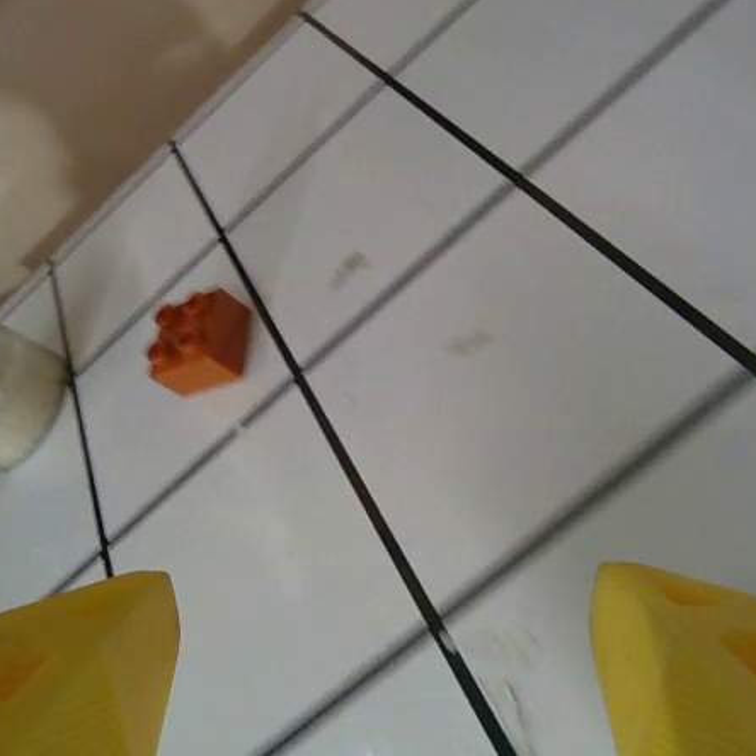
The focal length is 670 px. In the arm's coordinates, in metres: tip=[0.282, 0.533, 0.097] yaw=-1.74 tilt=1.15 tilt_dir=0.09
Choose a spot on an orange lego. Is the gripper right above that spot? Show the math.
Orange lego: at (198, 351)
Going straight down, the gripper lands at: (561, 685)
Gap right in the picture ≈ -0.105 m
Gap up in the picture ≈ 0.116 m
Picture right, in the arm's axes = (cos(yaw), sin(yaw)) = (cos(-1.74), sin(-1.74)) = (-0.168, -0.986)
Picture up, in the arm's axes = (-sin(yaw), cos(yaw)) = (0.986, -0.168)
Move = gap right × picture right + gap up × picture up = -0.105 × (-0.168, -0.986) + 0.116 × (0.986, -0.168) = (0.132, 0.084) m
Goal = tip + move = (0.282, 0.533) + (0.132, 0.084) = (0.414, 0.617) m
Distance to move = √(0.132² + 0.084²) = 0.156 m
Lined up (within 0.02 m)? 0.156 ≥ 0.02, so no
